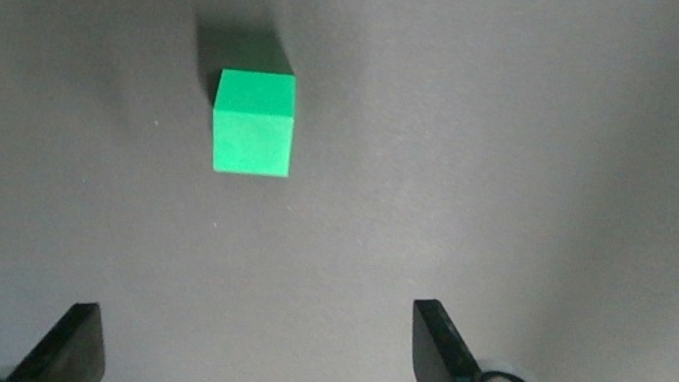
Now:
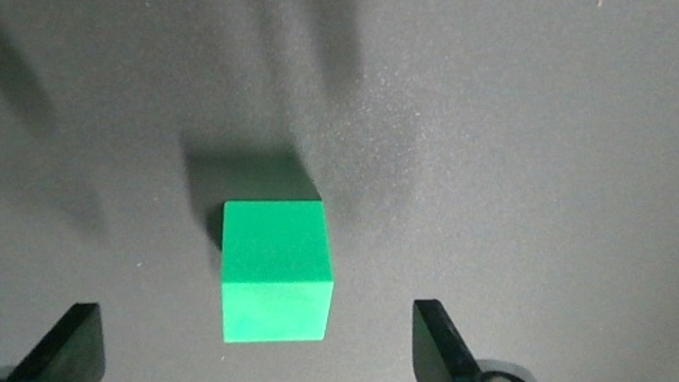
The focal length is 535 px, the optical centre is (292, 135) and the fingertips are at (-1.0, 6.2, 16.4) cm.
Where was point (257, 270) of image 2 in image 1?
[239, 105]
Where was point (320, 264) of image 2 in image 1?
[286, 106]
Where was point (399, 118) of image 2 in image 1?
[352, 9]
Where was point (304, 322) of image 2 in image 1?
[273, 155]
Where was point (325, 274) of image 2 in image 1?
[287, 112]
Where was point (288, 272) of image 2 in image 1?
[261, 108]
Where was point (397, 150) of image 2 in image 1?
[352, 35]
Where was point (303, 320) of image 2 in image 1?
[272, 153]
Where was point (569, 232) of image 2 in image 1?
[491, 121]
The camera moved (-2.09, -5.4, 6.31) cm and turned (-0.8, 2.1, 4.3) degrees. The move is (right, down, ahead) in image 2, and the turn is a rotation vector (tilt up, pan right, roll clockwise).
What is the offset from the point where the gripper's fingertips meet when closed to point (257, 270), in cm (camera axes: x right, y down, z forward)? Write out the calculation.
Same point in image 1: (239, 105)
Lens distortion: small
With the camera's turn undone = (239, 105) rotated by (0.8, -2.1, -4.3) degrees = (217, 102)
Shift in y = 102 - 270 = -168 px
Pixels from centre = 102 - 135 = -33 px
Depth = (focal length * move down - pixels from centre * move ahead) / shift = (535 * (-5.4) - (-33) * 6.31) / (-168) = (-2889 - (-208.23)) / (-168) = -2680.77 / (-168) = 16.0 cm
Right of the camera = (x - centre x) * depth / focal length = (257 - 292) * 16.0 / 535 = -1.0 cm
Down from the camera = (y - centre y) * depth / focal length = (270 - 135) * 16.0 / 535 = 4.0 cm
From the fingertips = (right, down, depth) - fingertips = (-1.0, 4.0, 16.0) - (-1.0, 6.2, 16.4) = (0.0, -2.2, -0.4) cm
Is that point where the fingertips would close? no
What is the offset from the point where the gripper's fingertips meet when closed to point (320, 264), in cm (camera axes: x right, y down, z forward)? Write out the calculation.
Same point in image 1: (286, 106)
Lens distortion: small
With the camera's turn undone = (286, 106) rotated by (0.8, -2.1, -4.3) degrees = (264, 100)
Shift in y = 100 - 264 = -164 px
Pixels from centre = 100 - 135 = -35 px
Depth = (focal length * move down - pixels from centre * move ahead) / shift = (535 * (-5.4) - (-35) * 6.31) / (-164) = (-2889 - (-220.85)) / (-164) = -2668.15 / (-164) = 16.3 cm
Right of the camera = (x - centre x) * depth / focal length = (320 - 292) * 16.3 / 535 = 0.9 cm
Down from the camera = (y - centre y) * depth / focal length = (264 - 135) * 16.3 / 535 = 3.9 cm
From the fingertips = (right, down, depth) - fingertips = (0.9, 3.9, 16.3) - (-1.0, 6.2, 16.4) = (1.9, -2.3, -0.1) cm
Is that point where the fingertips would close? no
